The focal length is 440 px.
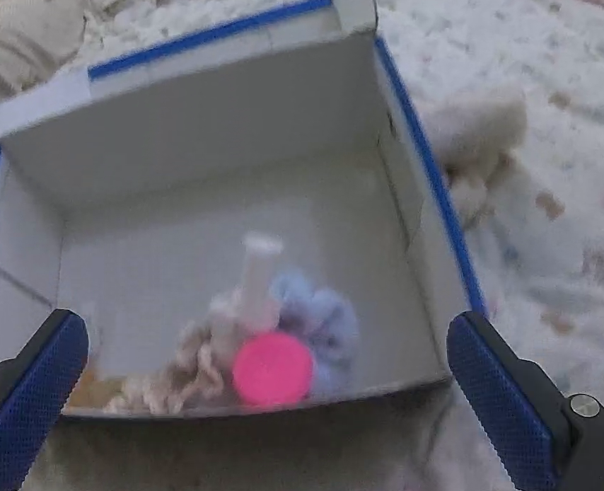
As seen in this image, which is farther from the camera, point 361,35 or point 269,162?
point 269,162

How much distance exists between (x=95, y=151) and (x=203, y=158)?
95mm

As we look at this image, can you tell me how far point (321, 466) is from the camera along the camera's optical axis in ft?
0.84

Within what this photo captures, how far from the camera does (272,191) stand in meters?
0.37

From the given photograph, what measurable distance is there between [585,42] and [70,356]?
0.71 metres

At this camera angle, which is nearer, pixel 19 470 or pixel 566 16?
pixel 19 470

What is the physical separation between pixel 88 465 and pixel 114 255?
190mm

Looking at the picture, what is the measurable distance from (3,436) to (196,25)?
0.90 metres

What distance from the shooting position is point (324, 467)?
255 millimetres

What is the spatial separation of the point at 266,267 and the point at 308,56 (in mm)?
156

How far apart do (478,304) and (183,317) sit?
22.9 centimetres

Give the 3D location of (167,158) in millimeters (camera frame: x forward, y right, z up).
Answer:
(359, -117, 74)

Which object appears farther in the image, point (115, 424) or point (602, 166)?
point (602, 166)

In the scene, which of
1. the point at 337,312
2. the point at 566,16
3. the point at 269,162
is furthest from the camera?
the point at 566,16

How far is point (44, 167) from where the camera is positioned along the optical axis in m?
0.34

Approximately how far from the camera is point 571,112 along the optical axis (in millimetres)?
409

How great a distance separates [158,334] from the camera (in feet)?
1.08

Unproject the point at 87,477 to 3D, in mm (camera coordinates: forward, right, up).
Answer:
(264, -154, -179)

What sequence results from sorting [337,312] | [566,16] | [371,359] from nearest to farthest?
1. [337,312]
2. [371,359]
3. [566,16]

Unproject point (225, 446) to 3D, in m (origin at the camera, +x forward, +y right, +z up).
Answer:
(0.273, -0.049, -0.139)

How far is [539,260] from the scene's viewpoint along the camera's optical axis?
12.35 inches

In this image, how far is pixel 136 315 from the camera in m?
0.34

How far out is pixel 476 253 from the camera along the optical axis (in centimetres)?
33.8
